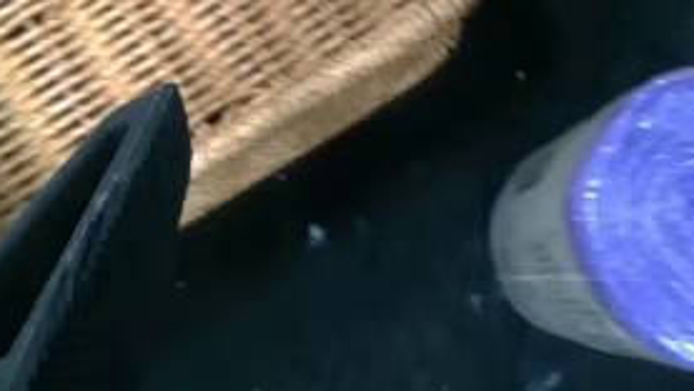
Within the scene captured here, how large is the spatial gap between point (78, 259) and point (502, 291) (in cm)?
19.7

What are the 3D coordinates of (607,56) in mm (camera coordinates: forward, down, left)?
(275, -49, -92)

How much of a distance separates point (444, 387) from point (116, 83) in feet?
0.48

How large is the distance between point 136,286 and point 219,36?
18.2 centimetres

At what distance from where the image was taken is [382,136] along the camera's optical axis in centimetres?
27.4

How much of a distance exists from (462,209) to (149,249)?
0.577 feet

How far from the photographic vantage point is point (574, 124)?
273mm

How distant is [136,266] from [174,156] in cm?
2.0

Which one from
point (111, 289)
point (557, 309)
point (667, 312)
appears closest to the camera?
point (111, 289)

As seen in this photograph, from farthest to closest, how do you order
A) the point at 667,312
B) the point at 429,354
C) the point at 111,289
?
the point at 429,354 > the point at 667,312 > the point at 111,289

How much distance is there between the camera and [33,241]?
0.302ft

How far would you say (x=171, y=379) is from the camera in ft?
0.88

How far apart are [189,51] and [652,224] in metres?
0.17

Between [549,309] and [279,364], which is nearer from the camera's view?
[549,309]

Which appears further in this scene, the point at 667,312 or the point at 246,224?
the point at 246,224

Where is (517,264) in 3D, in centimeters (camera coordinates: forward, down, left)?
(23.4, 2.0, -5.0)

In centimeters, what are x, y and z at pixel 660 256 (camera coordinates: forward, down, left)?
(15.7, 1.2, -6.2)

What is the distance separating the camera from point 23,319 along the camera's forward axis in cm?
8.8

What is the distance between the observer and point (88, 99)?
27.1 cm

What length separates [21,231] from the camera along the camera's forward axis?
9.3cm

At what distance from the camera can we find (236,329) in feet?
0.88

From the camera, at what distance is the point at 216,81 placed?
271 millimetres

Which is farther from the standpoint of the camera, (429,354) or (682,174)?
(429,354)
